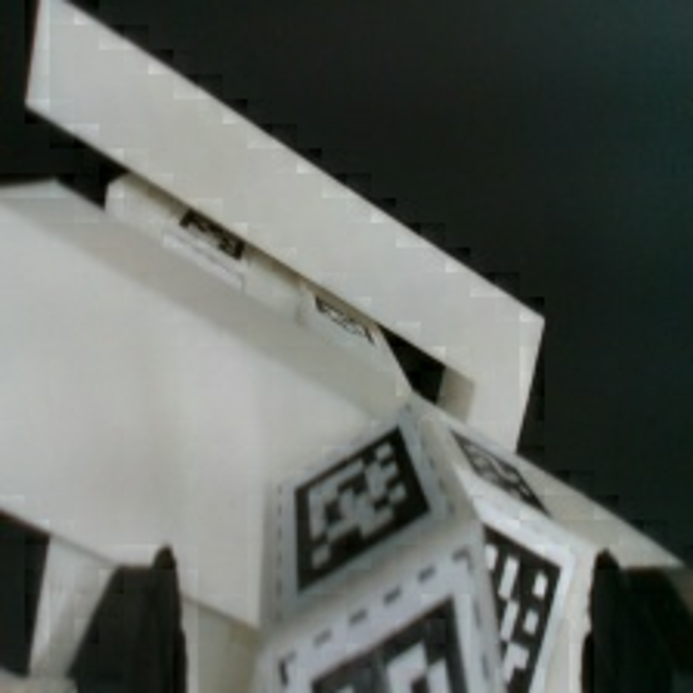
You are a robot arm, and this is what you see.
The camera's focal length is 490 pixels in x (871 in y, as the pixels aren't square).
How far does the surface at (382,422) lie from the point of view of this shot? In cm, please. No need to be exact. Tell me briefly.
9 cm, roughly.

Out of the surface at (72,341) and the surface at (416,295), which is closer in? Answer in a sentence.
The surface at (72,341) is in front.

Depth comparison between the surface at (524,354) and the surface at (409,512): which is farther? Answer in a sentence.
It would be the surface at (524,354).

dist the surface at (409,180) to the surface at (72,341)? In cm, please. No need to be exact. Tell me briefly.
approx 14 cm

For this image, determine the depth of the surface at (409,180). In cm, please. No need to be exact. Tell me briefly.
Roughly 20 cm.

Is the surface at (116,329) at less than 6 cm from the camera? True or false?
False.

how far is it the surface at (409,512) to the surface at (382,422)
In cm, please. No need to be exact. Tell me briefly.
Straight line: 2 cm.

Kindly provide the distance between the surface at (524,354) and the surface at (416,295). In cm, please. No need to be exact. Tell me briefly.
Estimated: 4 cm.

